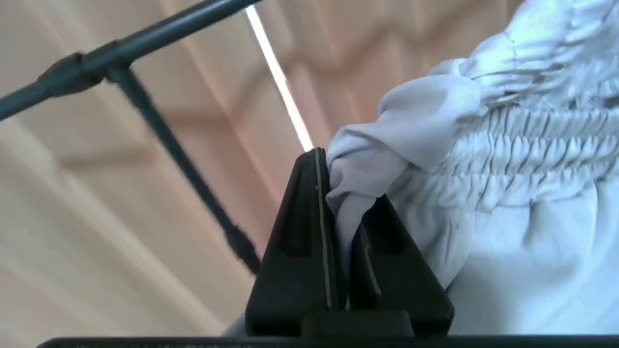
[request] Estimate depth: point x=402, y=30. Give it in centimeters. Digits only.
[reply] 54.3
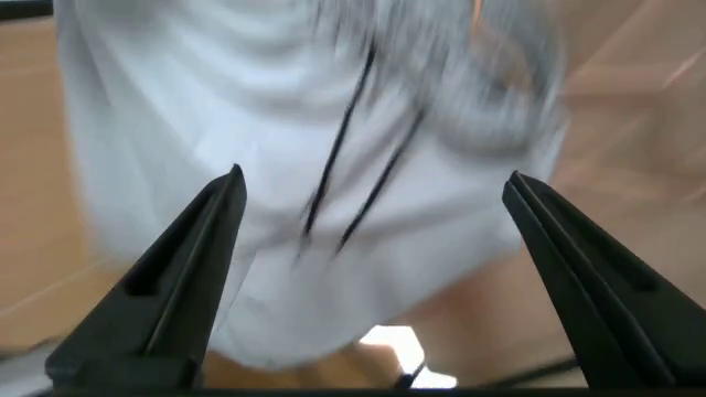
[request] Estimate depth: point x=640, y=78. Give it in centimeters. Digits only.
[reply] 47.5
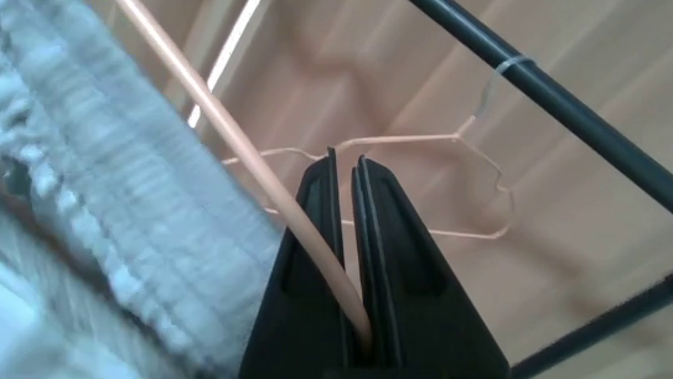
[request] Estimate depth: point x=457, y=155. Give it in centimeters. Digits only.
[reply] 56.5
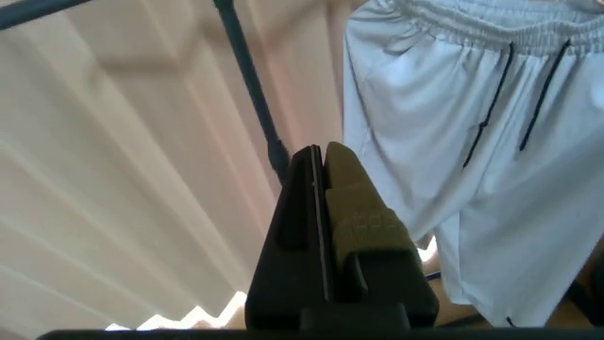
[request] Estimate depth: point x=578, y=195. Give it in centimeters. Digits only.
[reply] 40.3
